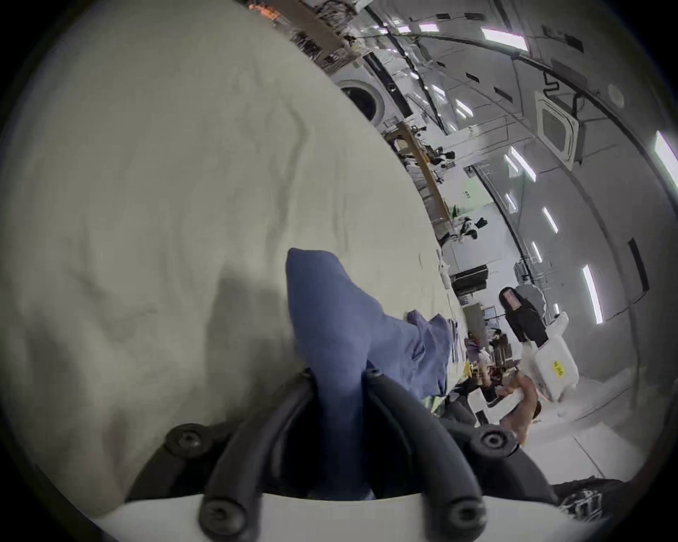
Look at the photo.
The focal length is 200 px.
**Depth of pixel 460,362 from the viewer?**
Approx. 0.690 metres

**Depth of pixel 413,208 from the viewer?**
Approx. 0.751 metres

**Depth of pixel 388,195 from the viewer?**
Approx. 0.466 metres

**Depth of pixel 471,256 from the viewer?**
Approx. 4.308 metres

